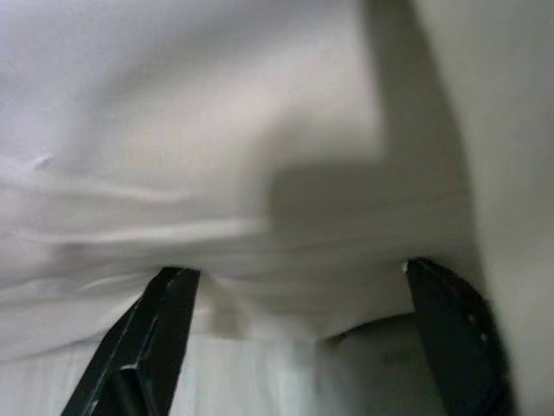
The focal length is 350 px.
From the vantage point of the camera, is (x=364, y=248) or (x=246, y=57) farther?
(x=364, y=248)

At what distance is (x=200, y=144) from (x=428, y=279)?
6.2 cm

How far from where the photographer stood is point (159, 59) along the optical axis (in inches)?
2.34

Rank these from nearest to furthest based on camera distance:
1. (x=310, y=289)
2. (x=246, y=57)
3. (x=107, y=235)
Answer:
(x=246, y=57), (x=107, y=235), (x=310, y=289)

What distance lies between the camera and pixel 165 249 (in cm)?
8.8

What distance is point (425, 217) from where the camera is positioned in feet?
0.273

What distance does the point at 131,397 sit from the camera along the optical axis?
0.069 meters

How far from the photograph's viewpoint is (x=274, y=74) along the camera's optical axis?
6.3cm

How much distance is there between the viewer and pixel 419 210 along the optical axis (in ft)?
0.268

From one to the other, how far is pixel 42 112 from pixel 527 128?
91 mm

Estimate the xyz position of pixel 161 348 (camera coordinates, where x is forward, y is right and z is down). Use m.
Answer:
(0.078, -0.026, 0.031)

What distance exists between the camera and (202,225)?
8.2 centimetres

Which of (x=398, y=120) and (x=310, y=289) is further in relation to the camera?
(x=310, y=289)

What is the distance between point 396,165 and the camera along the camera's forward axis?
7.2 centimetres

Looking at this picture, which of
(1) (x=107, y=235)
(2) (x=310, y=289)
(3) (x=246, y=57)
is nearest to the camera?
(3) (x=246, y=57)

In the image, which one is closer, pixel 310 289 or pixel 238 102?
pixel 238 102

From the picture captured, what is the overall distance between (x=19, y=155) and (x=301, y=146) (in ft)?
0.178

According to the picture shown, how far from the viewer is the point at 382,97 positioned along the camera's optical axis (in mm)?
65

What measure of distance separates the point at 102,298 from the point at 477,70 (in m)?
0.118

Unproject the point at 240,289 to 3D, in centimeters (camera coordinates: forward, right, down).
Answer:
(11.3, -1.3, 2.6)

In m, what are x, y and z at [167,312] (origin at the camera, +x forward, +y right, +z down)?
(0.080, -0.025, 0.023)

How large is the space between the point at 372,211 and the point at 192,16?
53mm

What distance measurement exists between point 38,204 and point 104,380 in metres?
0.039
